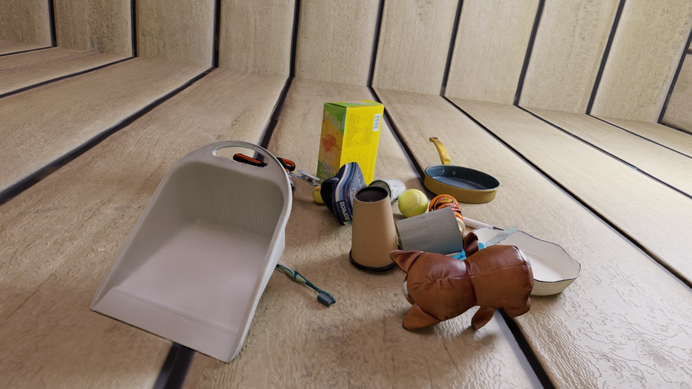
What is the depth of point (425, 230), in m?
0.866
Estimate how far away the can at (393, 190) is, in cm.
110.2
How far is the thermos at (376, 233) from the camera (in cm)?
85.4
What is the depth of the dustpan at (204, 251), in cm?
67.4
